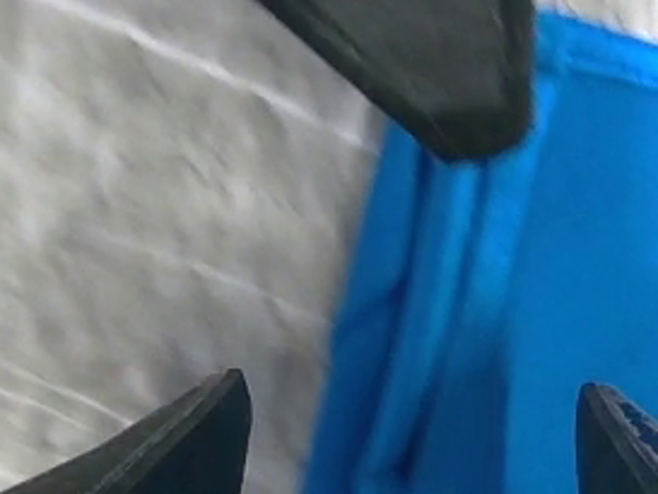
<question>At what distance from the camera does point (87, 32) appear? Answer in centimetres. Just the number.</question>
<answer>21.5</answer>
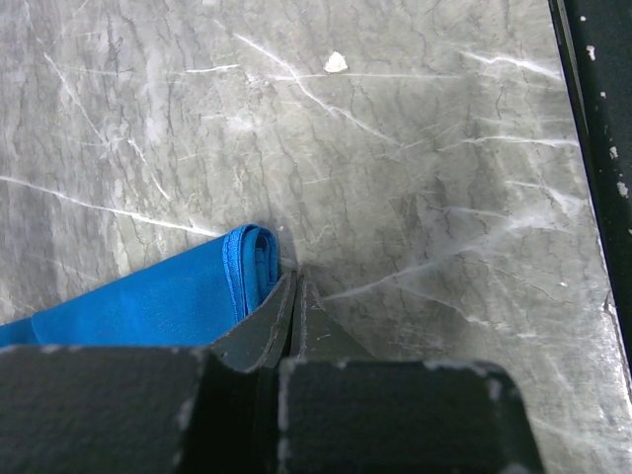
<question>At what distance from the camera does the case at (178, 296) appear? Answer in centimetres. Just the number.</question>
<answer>18.0</answer>
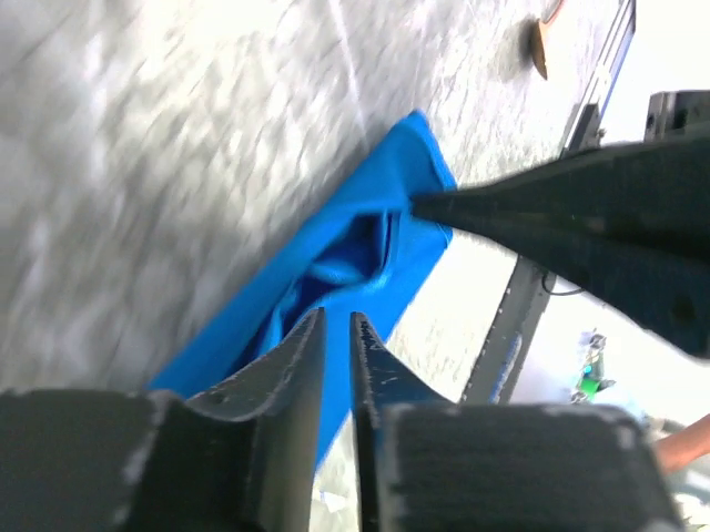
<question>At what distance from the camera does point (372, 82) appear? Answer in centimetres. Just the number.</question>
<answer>19.5</answer>
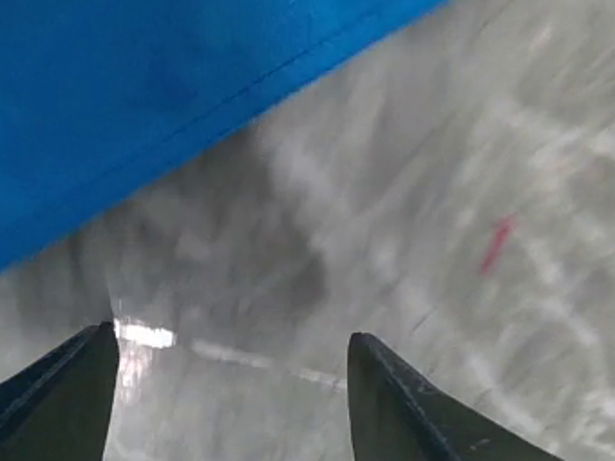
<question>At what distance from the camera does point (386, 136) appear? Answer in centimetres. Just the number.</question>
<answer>15.6</answer>
